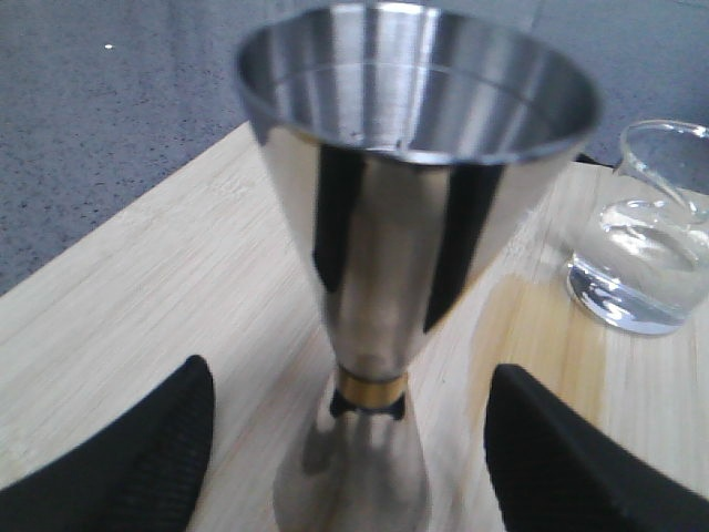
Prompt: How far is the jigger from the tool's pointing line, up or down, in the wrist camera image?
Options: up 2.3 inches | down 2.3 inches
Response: up 2.3 inches

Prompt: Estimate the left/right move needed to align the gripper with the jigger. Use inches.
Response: Right 0.4 inches.

